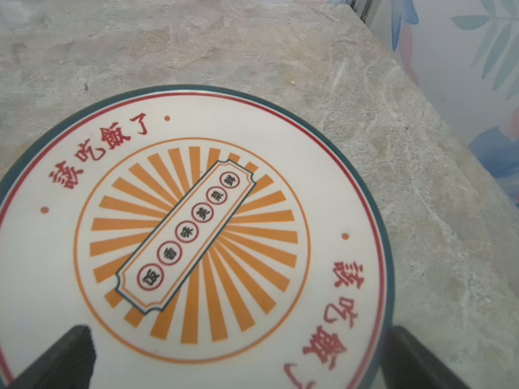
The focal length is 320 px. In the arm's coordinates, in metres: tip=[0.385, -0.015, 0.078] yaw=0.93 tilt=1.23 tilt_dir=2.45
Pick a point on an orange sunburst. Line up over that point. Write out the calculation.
Orange sunburst: at (189, 315)
Spot straight below the gripper: (221, 376)
Error right in the image ≈ -0.014 m
Error up in the image ≈ 0.020 m
Image right, in the arm's axes = (cos(yaw), sin(yaw)) = (cos(0.93), sin(0.93)) = (0.598, 0.802)
Image up, in the arm's axes = (-sin(yaw), cos(yaw)) = (-0.802, 0.598)
Move = error right × image right + error up × image up = -0.014 × (0.598, 0.802) + 0.020 × (-0.802, 0.598) = (-0.024, 0.001) m
Goal = tip + move = (0.385, -0.015) + (-0.024, 0.001) = (0.361, -0.014) m
Length of the move = √((-0.024)² + 0.001²) = 0.024 m
Lined up to begin with (within 0.02 m)? 0.024 ≥ 0.02, so no
